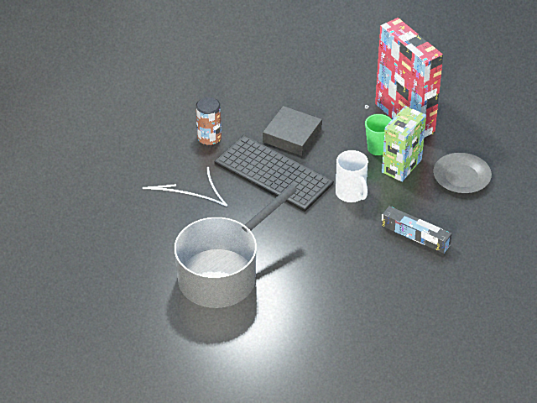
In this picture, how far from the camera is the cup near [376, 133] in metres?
3.82
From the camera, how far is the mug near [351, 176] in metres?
3.70
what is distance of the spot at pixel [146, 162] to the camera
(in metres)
3.88
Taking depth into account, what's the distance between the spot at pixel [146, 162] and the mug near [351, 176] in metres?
0.57
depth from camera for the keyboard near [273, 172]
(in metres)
3.83
